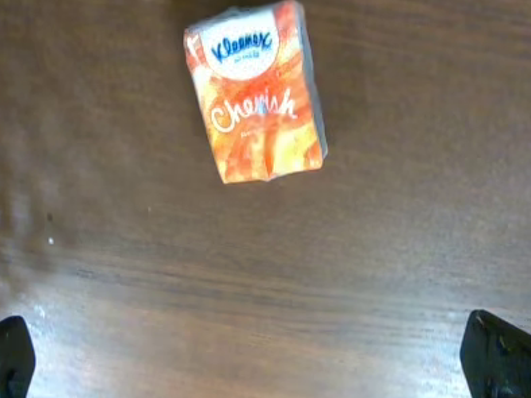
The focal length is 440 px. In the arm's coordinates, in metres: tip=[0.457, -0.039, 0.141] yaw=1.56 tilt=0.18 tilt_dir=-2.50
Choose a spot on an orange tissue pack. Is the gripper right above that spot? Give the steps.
Orange tissue pack: at (256, 93)
Where the gripper would land: (276, 177)
Offset right in the image ~ -0.009 m
Offset up in the image ~ 0.040 m
Image right, in the arm's axes = (cos(yaw), sin(yaw)) = (cos(1.56), sin(1.56)) = (0.011, 1.000)
Image up, in the arm's axes = (-sin(yaw), cos(yaw)) = (-1.000, 0.011)
Move = offset right * image right + offset up * image up = -0.009 * (0.011, 1.000) + 0.040 * (-1.000, 0.011) = (-0.040, -0.009) m
New position = tip + move = (0.457, -0.039) + (-0.040, -0.009) = (0.417, -0.048) m
Distance to move = sqrt((-0.040)**2 + (-0.009)**2) = 0.041 m
Lined up (within 0.02 m)? 0.041 >= 0.02, so no
